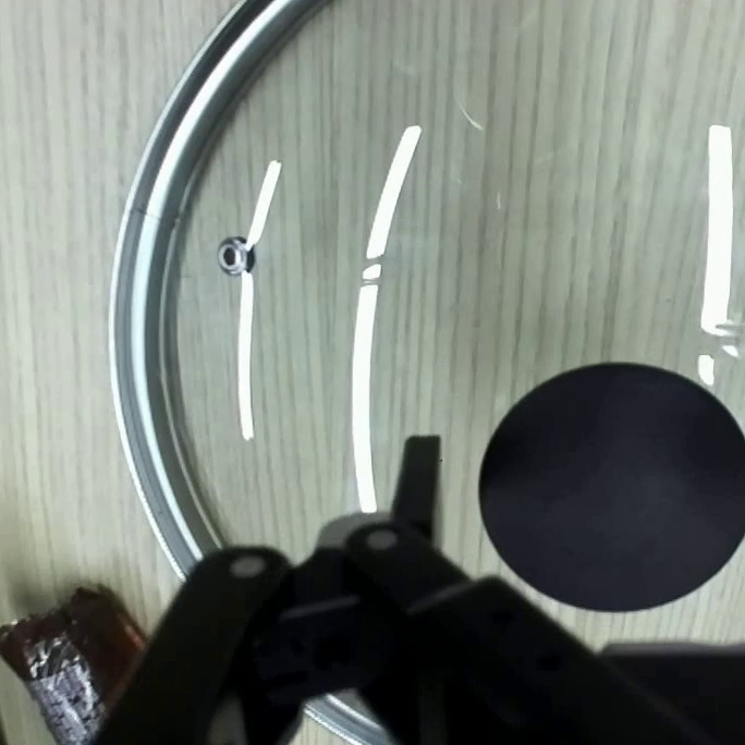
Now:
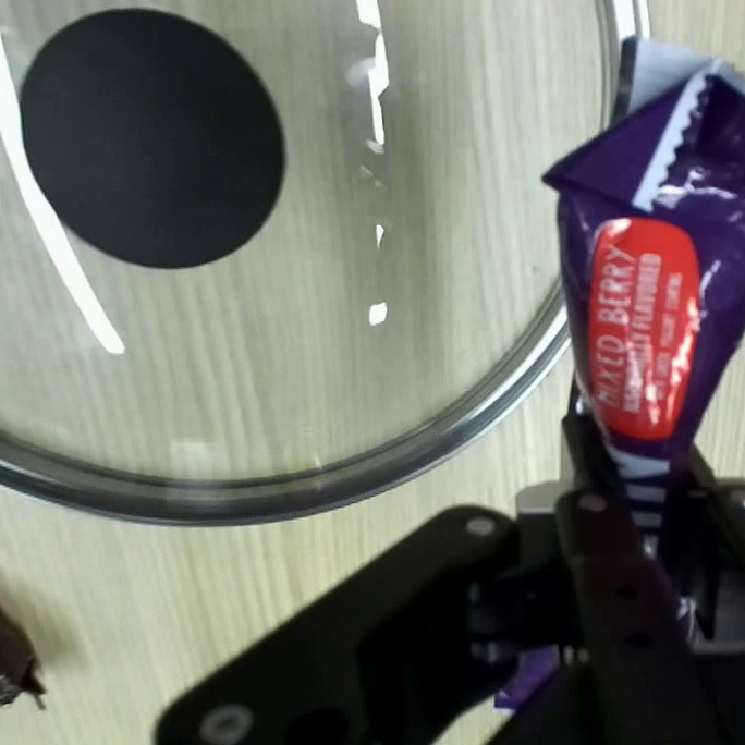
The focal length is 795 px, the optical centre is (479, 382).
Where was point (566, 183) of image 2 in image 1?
moved
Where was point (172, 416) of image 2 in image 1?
hidden
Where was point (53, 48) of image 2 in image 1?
[544, 390]
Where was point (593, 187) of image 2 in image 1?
moved
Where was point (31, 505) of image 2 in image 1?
[315, 718]
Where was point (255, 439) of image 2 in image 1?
hidden
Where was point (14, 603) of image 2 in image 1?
out of view
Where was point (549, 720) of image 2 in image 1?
on the gripper
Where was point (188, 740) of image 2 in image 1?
on the gripper
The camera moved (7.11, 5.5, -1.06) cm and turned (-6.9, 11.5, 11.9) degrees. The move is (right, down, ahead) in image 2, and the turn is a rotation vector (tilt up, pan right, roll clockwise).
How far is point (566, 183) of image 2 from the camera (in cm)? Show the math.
Match in image 1: it moved, so can't triangulate
Depth by eye ≈ 13.3 cm
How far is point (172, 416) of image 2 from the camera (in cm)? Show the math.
Match in image 1: hidden, so can't triangulate
Depth by eye ≈ 28.2 cm
